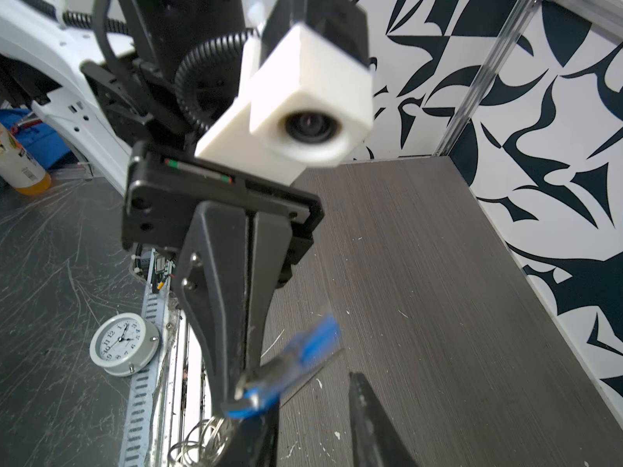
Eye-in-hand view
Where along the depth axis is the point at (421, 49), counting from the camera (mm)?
Roughly 627 millimeters.

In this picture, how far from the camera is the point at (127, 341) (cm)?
Roughly 42.8 centimeters.

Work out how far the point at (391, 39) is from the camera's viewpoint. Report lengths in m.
Roughly 0.600 meters.

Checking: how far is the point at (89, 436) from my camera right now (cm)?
Roughly 39.1 centimeters.

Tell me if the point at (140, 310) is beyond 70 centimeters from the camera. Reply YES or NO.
NO.

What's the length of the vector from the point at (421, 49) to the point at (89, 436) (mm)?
Roughly 947 millimeters.

